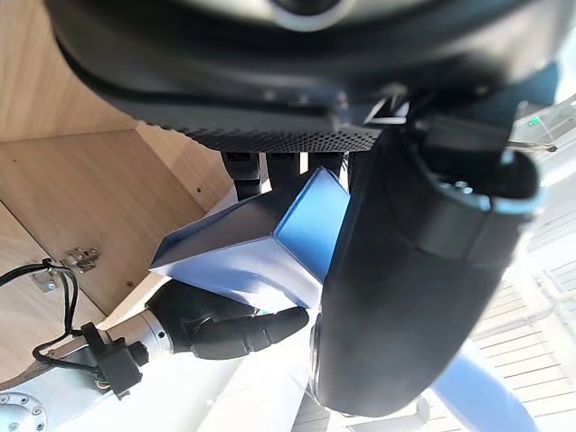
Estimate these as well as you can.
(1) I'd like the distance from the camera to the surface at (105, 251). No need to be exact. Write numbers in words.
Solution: Fifty centimetres.
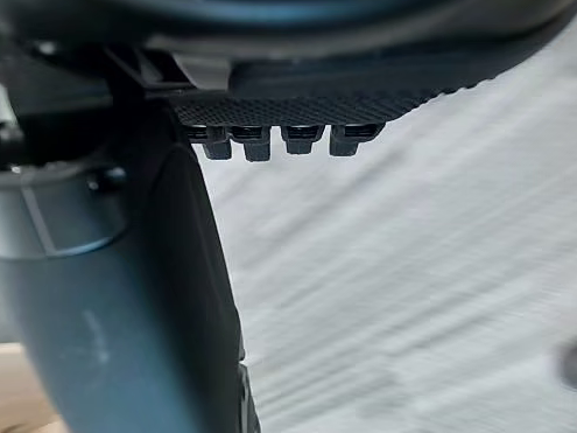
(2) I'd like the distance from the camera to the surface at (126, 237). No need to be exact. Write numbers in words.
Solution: Five centimetres.
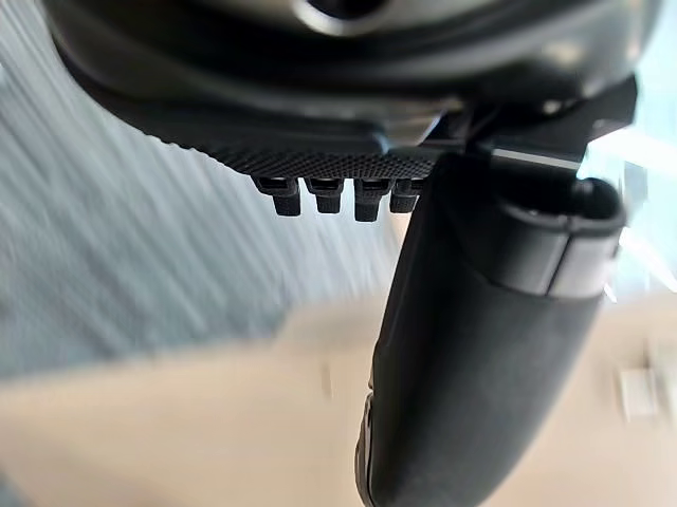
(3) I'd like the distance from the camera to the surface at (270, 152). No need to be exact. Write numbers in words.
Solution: Seven centimetres.
